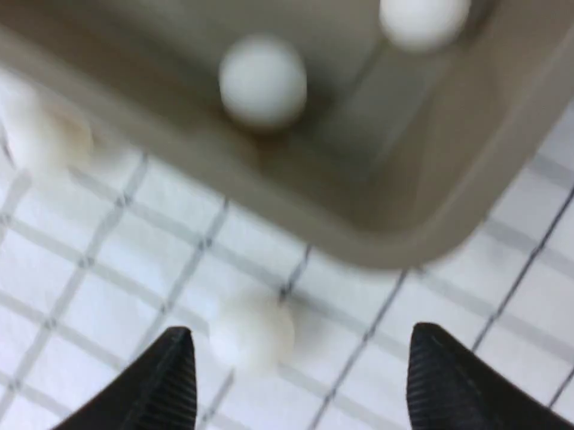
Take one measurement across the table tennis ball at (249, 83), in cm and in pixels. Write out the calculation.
Real size ≈ 4.1 cm
Edges: (219, 83), (306, 83)
Size in the image = 306 - 219 = 87 px
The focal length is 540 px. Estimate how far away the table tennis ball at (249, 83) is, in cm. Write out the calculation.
Distance = focal length * real size / size in the image = 540 * 4.1 / 87 = 25.4 cm
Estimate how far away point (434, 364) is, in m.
0.10
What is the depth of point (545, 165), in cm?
27.4
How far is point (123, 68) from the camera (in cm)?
25.9
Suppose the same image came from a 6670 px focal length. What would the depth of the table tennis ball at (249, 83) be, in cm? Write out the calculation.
Distance = focal length * real size / size in the image = 6670 * 4.1 / 87 = 314.3 cm
